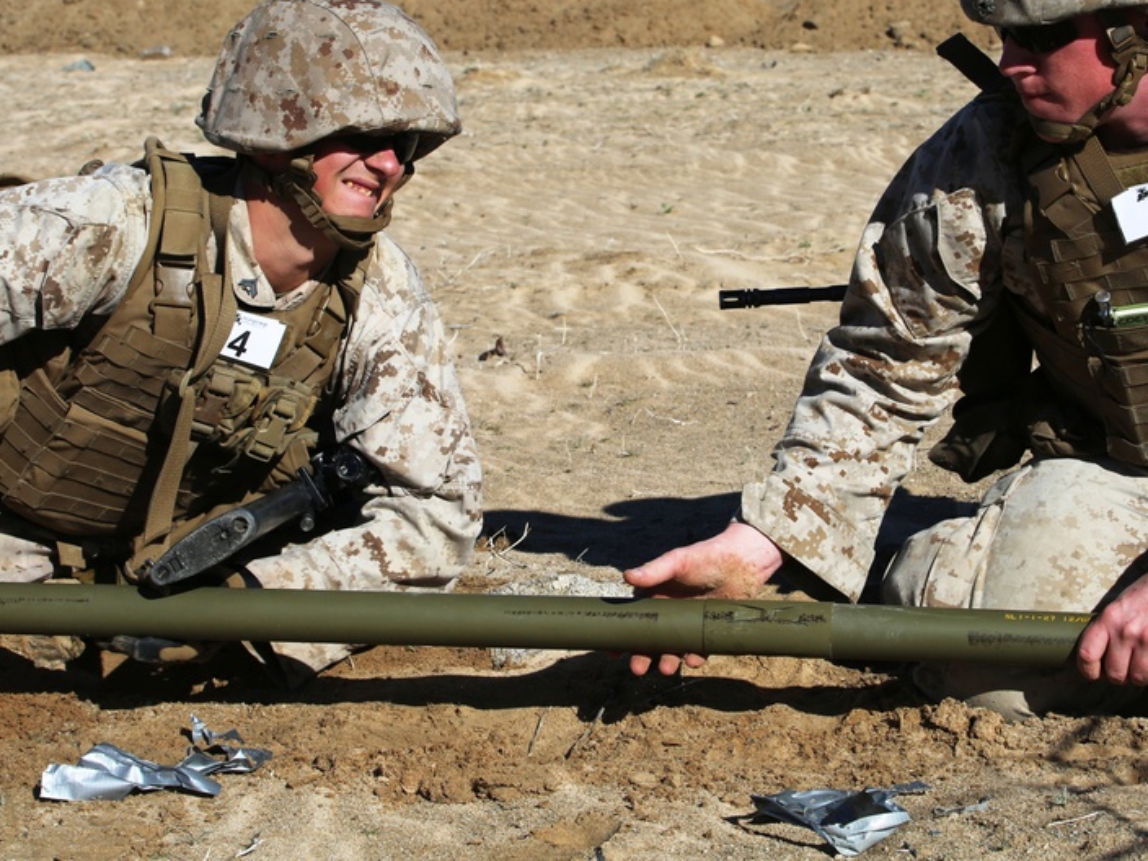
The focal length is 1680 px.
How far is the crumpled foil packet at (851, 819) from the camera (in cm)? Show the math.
Endpoints: (752, 800), (928, 787)
Real size ≈ 32.6 cm
Apparent size = √((928 - 752)² + (800 - 787)²) = 176 px
Distance = focal length · real size / apparent size = 1680 · 32.6 / 176 = 311.2 cm
